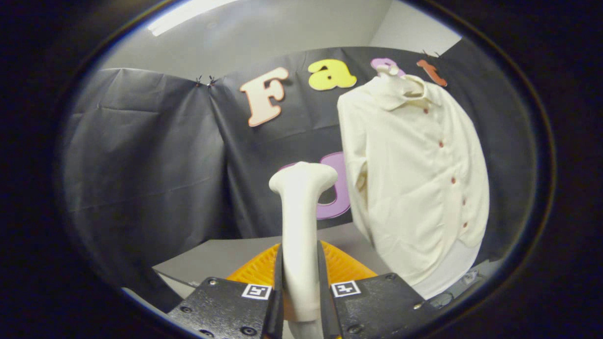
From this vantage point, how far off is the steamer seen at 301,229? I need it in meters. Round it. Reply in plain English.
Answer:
In this image, the depth of the steamer seen at 301,229 is roughly 0.13m.
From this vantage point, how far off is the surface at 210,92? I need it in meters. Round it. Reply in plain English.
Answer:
In this image, the depth of the surface at 210,92 is roughly 0.73m.
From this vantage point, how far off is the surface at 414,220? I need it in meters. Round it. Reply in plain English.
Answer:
In this image, the depth of the surface at 414,220 is roughly 0.25m.
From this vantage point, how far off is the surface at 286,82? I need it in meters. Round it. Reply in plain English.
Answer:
In this image, the depth of the surface at 286,82 is roughly 0.70m.
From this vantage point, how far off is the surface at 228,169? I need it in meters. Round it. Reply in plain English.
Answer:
In this image, the depth of the surface at 228,169 is roughly 0.64m.
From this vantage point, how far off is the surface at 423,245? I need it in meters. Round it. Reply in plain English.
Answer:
In this image, the depth of the surface at 423,245 is roughly 0.24m.
